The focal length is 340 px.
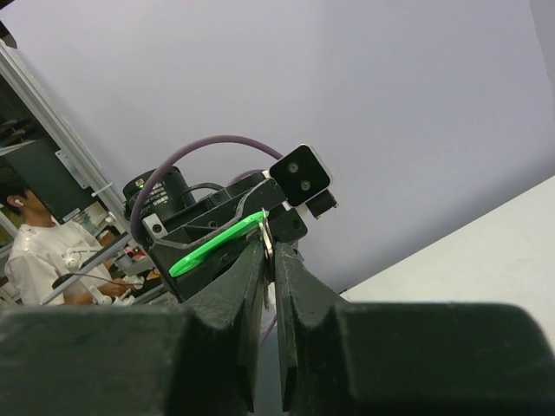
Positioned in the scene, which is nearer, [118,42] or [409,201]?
[118,42]

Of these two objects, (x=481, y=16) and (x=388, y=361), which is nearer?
(x=388, y=361)

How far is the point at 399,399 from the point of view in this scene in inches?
1.12

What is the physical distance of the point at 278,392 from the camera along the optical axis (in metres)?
0.722

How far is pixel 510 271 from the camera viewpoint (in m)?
0.682

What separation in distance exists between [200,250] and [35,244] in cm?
157.5

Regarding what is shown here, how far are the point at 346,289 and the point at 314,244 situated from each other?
170mm

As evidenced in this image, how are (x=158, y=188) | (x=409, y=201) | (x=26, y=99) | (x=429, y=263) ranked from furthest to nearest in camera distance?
(x=409, y=201) → (x=429, y=263) → (x=26, y=99) → (x=158, y=188)

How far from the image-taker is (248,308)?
0.275 ft

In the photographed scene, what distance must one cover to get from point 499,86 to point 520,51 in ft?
0.270

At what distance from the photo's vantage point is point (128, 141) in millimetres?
765

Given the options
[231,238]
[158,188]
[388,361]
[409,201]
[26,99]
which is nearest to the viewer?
[388,361]

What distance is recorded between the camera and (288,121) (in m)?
0.782

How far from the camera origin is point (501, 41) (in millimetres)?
760

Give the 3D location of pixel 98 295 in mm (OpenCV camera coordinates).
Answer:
(-739, 368, 1412)

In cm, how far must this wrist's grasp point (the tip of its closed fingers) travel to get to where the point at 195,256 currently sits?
3.1

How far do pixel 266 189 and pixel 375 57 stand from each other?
0.635 meters

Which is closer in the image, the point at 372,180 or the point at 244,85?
the point at 244,85

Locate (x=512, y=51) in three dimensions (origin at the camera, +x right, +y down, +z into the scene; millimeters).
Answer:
(539, -355, 770)

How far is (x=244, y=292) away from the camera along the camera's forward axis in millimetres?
89

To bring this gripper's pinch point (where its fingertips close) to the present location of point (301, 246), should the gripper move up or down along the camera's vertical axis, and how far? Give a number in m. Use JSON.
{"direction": "down", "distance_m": 0.085}

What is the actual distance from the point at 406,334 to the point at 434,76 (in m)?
0.879

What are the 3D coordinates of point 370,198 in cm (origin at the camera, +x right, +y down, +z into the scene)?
(24.1, -2.0, 86.8)

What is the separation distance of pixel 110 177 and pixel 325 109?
1.712ft

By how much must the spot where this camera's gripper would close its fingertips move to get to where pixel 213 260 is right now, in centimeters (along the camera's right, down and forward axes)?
(-2.5, 0.5, 0.5)

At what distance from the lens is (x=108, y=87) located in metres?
0.724

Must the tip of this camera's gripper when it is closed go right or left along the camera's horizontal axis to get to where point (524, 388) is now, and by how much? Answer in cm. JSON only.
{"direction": "right", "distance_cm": 2.4}
